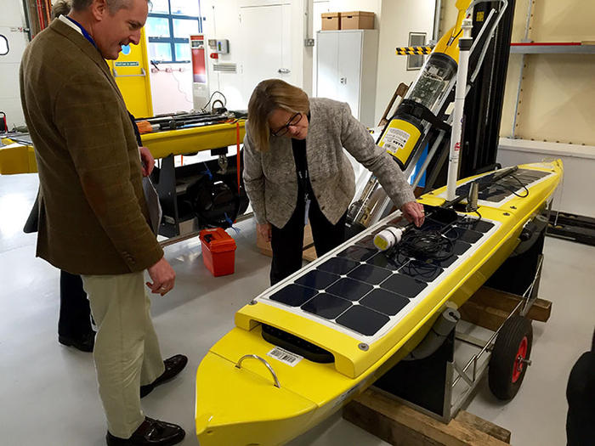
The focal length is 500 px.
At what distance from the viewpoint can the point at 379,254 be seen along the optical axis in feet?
6.15

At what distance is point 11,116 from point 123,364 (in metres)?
6.63

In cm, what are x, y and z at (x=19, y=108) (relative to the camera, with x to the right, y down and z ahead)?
(-395, -163, 703)

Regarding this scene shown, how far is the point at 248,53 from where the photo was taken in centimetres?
775

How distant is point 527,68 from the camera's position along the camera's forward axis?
431 centimetres

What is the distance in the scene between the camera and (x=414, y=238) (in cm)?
197

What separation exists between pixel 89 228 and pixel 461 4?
96.1 inches

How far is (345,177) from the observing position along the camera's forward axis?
2178mm

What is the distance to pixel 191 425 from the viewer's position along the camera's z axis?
2021 millimetres

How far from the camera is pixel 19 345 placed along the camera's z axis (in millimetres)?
2584

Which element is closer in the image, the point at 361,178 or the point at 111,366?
the point at 111,366

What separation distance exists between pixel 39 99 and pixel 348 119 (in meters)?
1.15

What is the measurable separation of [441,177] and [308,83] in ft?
11.2

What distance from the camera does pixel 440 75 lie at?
327 centimetres

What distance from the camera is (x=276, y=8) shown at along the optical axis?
23.3 feet

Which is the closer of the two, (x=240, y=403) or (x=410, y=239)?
(x=240, y=403)

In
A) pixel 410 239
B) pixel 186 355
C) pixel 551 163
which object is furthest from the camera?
pixel 551 163

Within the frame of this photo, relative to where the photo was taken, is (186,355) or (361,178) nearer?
(186,355)

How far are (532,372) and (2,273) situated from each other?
3329mm

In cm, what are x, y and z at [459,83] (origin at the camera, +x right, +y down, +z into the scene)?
(70, -60, 215)

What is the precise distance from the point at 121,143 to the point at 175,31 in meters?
9.53

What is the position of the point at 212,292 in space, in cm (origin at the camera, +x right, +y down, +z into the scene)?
(-54, 44, 313)

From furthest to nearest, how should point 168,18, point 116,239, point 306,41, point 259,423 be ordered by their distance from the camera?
1. point 168,18
2. point 306,41
3. point 116,239
4. point 259,423
